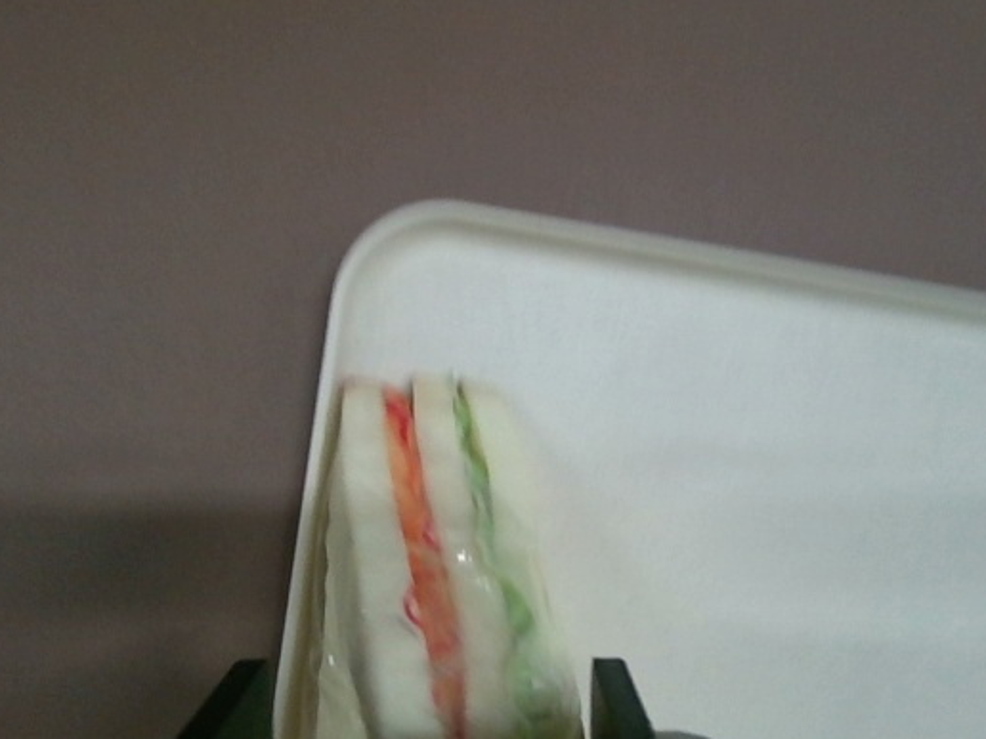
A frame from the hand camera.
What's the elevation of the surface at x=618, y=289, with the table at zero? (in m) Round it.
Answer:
0.00 meters
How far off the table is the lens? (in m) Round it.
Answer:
0.23 meters
